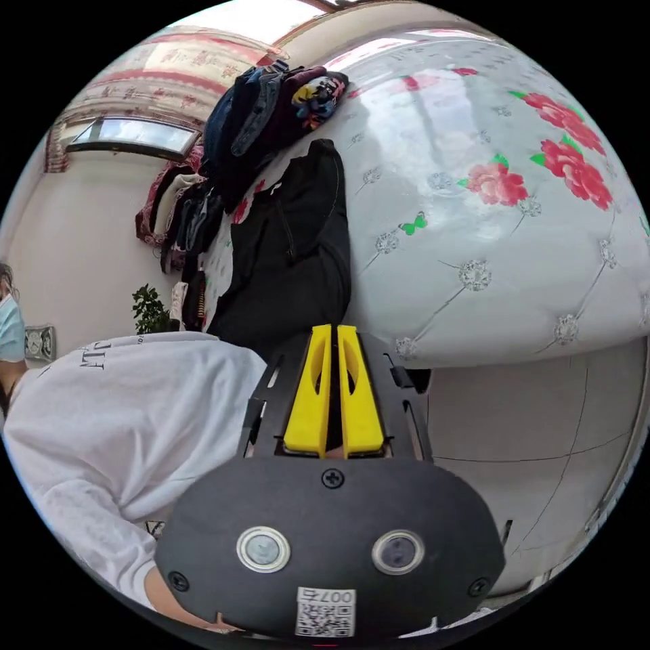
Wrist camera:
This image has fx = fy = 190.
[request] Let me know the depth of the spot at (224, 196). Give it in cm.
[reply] 78.1 cm
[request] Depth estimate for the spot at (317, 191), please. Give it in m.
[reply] 0.374 m
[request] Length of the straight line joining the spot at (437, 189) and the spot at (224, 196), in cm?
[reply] 102.4 cm
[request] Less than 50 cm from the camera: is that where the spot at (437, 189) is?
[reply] yes
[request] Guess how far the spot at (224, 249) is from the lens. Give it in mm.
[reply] 879 mm
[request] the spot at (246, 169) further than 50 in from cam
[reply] no
